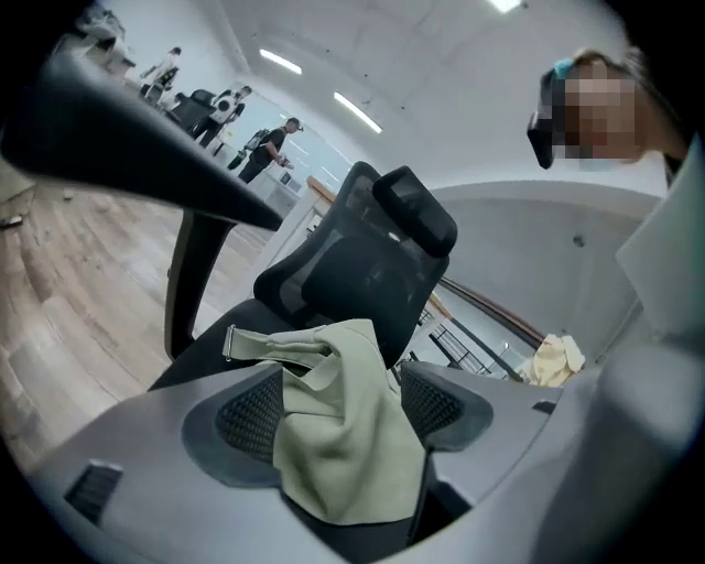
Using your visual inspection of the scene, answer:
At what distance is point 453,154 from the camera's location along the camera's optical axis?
2.395 m

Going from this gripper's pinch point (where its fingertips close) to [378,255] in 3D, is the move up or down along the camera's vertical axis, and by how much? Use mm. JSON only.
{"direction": "up", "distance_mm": 135}

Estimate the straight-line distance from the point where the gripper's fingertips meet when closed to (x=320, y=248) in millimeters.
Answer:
344

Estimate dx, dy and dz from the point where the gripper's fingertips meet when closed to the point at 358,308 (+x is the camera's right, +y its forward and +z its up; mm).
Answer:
(17, 344, -21)

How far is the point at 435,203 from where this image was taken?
1.679 ft

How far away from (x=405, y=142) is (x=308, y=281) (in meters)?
4.358

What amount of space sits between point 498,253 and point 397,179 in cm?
402.7

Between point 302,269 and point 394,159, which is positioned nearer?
point 302,269

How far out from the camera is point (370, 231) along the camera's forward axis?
1.570 feet

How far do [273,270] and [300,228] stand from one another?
28.8 cm

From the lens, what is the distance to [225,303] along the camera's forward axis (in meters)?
0.777

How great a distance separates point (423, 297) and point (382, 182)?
1.314 feet

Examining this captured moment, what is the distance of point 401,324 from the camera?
1.635 ft

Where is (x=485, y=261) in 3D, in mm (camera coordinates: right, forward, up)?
(3442, 3516, 524)

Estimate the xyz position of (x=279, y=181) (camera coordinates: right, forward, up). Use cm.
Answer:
(-141.4, 289.8, 203.9)

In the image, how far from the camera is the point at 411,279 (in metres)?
0.529

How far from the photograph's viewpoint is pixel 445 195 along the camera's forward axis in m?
1.976

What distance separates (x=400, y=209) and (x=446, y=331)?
7109mm

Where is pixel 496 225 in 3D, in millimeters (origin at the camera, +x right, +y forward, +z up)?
(2838, 2505, 1105)

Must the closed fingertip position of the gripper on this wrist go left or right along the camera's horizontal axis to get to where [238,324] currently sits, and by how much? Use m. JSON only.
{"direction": "left", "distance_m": 0.203}

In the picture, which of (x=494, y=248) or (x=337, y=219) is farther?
(x=494, y=248)

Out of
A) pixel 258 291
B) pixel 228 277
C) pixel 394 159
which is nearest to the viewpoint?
pixel 258 291

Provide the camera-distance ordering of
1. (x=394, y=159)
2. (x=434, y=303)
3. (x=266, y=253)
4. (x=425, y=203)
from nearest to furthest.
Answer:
1. (x=425, y=203)
2. (x=266, y=253)
3. (x=434, y=303)
4. (x=394, y=159)

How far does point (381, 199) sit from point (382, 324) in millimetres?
384

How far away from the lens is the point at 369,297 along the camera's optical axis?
18.36 inches

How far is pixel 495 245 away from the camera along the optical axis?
9.431 feet
